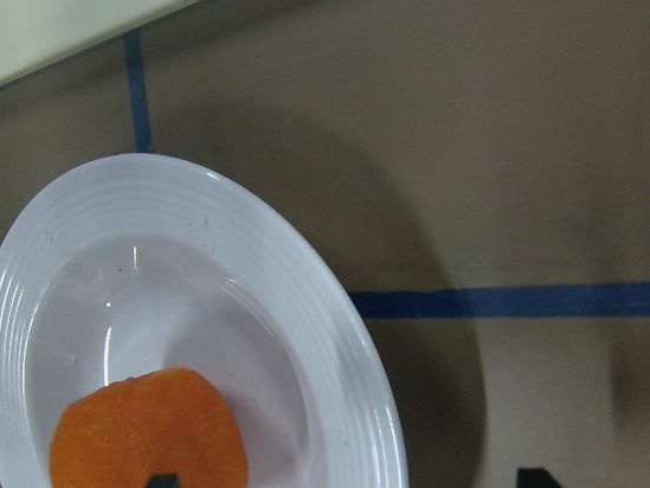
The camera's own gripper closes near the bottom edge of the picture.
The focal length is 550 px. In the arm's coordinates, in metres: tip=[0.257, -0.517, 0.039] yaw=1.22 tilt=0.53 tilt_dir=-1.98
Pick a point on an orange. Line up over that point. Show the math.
Orange: pixel (163, 421)
Where the gripper would land: (369, 461)
Error right in the image ≈ -0.058 m
Error up in the image ≈ 0.014 m
Image right, in the arm's axes = (cos(yaw), sin(yaw)) = (cos(1.22), sin(1.22)) = (0.344, 0.939)
Image up, in the arm's axes = (-sin(yaw), cos(yaw)) = (-0.939, 0.344)
Move = error right * image right + error up * image up = -0.058 * (0.344, 0.939) + 0.014 * (-0.939, 0.344) = (-0.033, -0.050) m
Target = tip + move = (0.257, -0.517) + (-0.033, -0.050) = (0.224, -0.567) m
Length of the move = sqrt((-0.033)^2 + (-0.050)^2) = 0.060 m
Lined up before the move (within 0.02 m)? 0.060 >= 0.02, so no
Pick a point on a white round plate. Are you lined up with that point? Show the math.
White round plate: pixel (142, 265)
Where the gripper would land: (369, 461)
Error right in the image ≈ -0.102 m
Error up in the image ≈ 0.062 m
Image right, in the arm's axes = (cos(yaw), sin(yaw)) = (cos(1.22), sin(1.22)) = (0.344, 0.939)
Image up, in the arm's axes = (-sin(yaw), cos(yaw)) = (-0.939, 0.344)
Move = error right * image right + error up * image up = -0.102 * (0.344, 0.939) + 0.062 * (-0.939, 0.344) = (-0.093, -0.074) m
Target = tip + move = (0.257, -0.517) + (-0.093, -0.074) = (0.164, -0.591) m
Length of the move = sqrt((-0.093)^2 + (-0.074)^2) = 0.119 m
Lined up (within 0.02 m)? 0.119 >= 0.02, so no
